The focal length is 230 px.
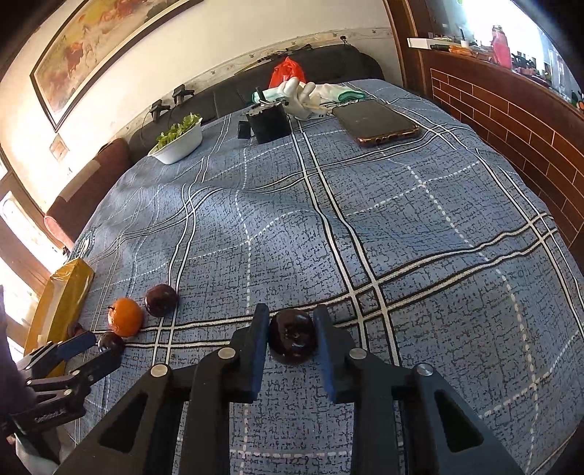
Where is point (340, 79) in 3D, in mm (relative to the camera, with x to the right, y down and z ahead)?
(306, -1022, 1013)

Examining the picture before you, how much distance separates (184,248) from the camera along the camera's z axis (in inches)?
8.27

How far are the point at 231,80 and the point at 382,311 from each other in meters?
1.53

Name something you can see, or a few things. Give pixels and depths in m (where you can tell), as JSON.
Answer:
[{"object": "dark plum", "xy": [292, 336], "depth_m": 0.105}, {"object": "brick wall", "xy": [511, 121]}, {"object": "phone", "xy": [376, 122], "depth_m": 0.223}]

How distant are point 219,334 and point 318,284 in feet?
0.24

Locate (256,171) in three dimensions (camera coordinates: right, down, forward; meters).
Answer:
(-0.038, -0.097, 0.257)

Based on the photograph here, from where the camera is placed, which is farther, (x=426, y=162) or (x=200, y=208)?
(x=200, y=208)

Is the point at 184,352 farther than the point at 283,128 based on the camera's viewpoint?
No

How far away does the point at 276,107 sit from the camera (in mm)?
273

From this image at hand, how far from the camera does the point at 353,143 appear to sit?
0.737 ft

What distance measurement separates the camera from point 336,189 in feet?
0.59

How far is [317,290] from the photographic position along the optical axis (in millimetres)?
136

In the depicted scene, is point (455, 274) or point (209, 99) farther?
point (209, 99)

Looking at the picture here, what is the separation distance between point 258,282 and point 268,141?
23.8cm

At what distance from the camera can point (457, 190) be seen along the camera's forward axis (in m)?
0.13

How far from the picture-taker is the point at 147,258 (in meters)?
0.22

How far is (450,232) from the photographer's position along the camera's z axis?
4.51 inches

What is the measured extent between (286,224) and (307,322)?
75mm
